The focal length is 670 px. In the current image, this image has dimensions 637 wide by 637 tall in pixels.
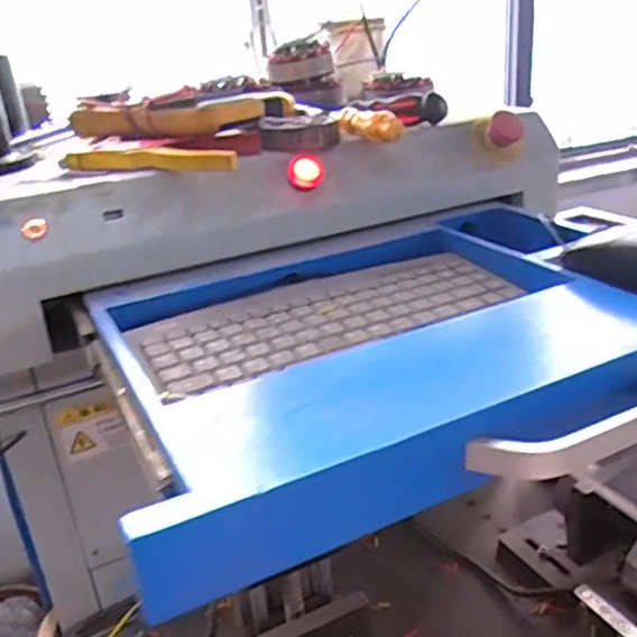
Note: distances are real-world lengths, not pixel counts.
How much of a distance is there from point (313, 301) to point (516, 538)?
1.307 ft

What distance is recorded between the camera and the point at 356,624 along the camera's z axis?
54.7 centimetres

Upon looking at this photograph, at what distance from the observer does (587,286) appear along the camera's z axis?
0.483m

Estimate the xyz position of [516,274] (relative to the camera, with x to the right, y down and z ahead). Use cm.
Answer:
(16.3, -3.7, 55.5)

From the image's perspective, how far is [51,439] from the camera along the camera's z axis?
61.6cm

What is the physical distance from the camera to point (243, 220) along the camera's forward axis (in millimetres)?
579

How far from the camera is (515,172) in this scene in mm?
701

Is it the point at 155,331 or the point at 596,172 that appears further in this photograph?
the point at 596,172

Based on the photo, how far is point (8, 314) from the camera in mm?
514

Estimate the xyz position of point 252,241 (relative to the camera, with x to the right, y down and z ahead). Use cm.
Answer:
(-5.6, -6.6, 58.0)

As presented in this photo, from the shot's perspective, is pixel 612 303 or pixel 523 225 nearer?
pixel 612 303

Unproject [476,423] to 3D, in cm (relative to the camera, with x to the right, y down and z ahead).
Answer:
(8.0, 5.3, 34.3)

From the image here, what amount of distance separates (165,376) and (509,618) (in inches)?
17.68

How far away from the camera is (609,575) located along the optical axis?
25.49 inches

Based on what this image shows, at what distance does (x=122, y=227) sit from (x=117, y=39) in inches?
29.43

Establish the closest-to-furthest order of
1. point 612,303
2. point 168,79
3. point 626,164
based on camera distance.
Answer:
point 612,303
point 168,79
point 626,164

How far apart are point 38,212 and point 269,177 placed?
193mm

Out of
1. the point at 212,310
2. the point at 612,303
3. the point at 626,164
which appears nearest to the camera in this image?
the point at 612,303

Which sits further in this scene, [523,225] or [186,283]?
[523,225]

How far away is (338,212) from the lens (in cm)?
61.5

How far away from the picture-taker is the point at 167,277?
0.552 meters

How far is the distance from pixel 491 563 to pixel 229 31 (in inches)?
35.47

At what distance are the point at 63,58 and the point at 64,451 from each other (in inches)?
32.27
